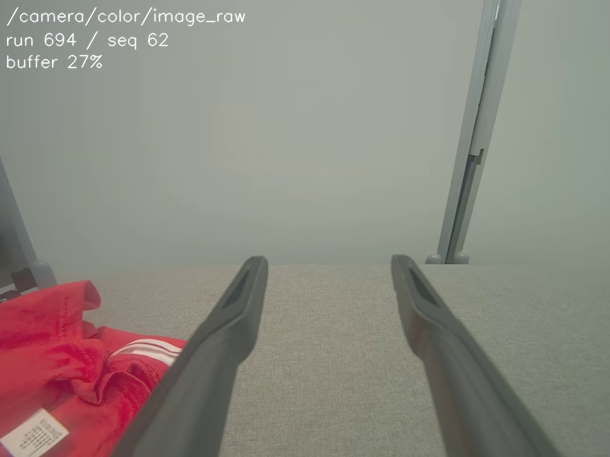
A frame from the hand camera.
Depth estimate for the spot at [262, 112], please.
66 cm
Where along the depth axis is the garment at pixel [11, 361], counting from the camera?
21 cm
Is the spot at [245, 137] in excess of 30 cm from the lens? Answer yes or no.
yes
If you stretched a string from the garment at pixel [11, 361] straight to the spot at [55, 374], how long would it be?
3 cm
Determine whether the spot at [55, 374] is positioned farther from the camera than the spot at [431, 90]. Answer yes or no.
no
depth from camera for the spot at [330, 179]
71 cm
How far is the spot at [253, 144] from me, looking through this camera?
68 cm
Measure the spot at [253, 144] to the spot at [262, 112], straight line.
7 cm
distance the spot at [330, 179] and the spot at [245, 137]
20 cm
